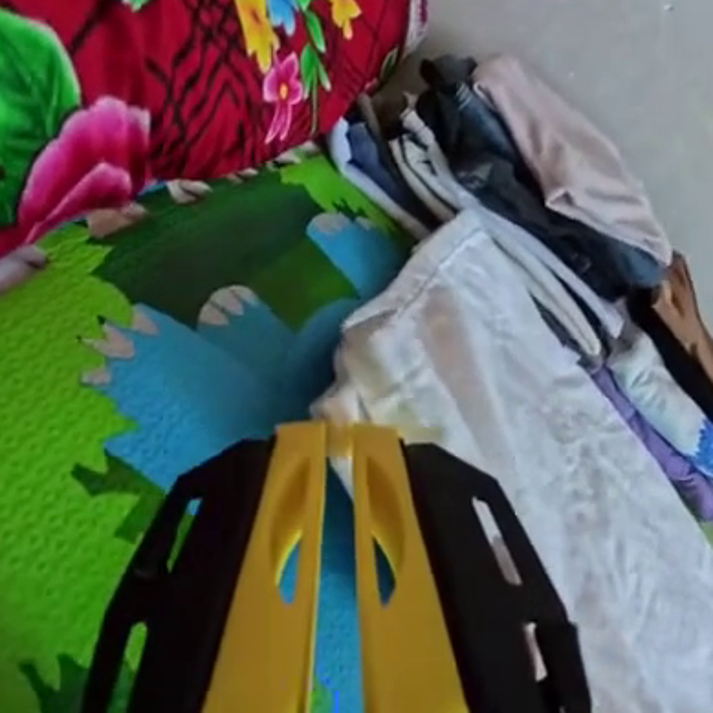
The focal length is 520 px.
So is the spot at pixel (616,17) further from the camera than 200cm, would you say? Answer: Nope
